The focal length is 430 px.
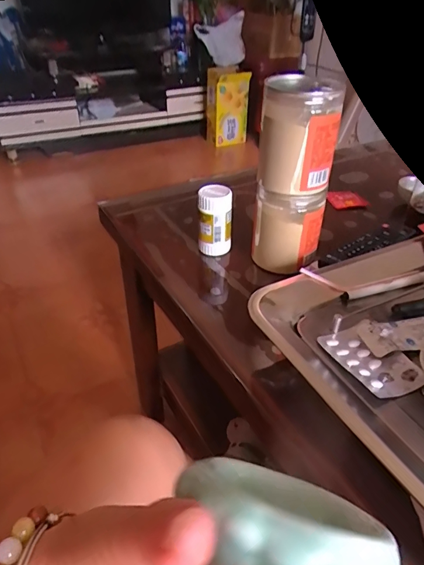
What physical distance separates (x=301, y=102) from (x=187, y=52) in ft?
7.761

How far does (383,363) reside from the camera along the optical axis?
366 mm

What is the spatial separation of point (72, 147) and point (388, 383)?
2106 millimetres

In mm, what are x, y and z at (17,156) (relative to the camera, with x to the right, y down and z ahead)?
(-913, -593, 2002)

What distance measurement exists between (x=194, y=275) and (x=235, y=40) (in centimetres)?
215.5

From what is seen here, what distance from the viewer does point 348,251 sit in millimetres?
514

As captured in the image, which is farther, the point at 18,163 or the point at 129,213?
the point at 18,163

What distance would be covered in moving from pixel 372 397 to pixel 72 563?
0.835 feet

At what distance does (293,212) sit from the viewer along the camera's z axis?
516mm

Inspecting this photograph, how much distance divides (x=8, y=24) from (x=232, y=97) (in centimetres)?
107.6

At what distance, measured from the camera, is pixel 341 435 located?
0.395 metres

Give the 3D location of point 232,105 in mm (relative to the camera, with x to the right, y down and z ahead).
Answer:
(108, -946, 2286)

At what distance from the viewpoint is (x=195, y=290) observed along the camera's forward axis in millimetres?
625

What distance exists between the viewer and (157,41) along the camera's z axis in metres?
2.305

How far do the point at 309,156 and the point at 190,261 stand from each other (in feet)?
0.751

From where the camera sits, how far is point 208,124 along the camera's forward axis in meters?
2.418

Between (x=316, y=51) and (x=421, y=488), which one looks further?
(x=316, y=51)

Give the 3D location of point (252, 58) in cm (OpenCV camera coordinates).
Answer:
(23.1, -129.9, 246.9)

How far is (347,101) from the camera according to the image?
7.026 ft

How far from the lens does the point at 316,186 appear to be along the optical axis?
19.04 inches

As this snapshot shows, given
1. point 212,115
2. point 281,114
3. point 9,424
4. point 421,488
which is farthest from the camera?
point 212,115

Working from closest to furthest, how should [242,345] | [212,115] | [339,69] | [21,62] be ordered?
1. [242,345]
2. [21,62]
3. [339,69]
4. [212,115]

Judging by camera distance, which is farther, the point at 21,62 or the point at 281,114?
the point at 21,62
